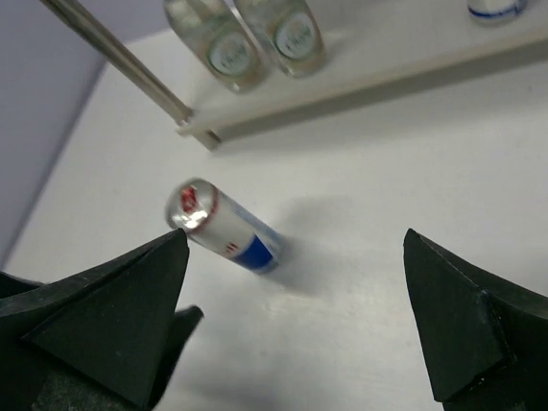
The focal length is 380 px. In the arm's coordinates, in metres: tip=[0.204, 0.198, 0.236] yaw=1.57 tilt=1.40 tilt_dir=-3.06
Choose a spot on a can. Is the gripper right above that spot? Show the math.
Can: pixel (213, 220)
Where the gripper would land: (419, 331)
Error right in the image ≈ -0.135 m
Error up in the image ≈ 0.081 m
Image right, in the arm's axes = (cos(yaw), sin(yaw)) = (cos(1.57), sin(1.57)) = (0.001, 1.000)
Image up, in the arm's axes = (-sin(yaw), cos(yaw)) = (-1.000, 0.001)
Move = error right · image right + error up · image up = -0.135 · (0.001, 1.000) + 0.081 · (-1.000, 0.001) = (-0.081, -0.135) m
New position = tip + move = (0.204, 0.198) + (-0.081, -0.135) = (0.123, 0.063) m
Distance to move = √((-0.081)² + (-0.135)²) = 0.157 m
Lined up (within 0.02 m)? 0.157 ≥ 0.02, so no
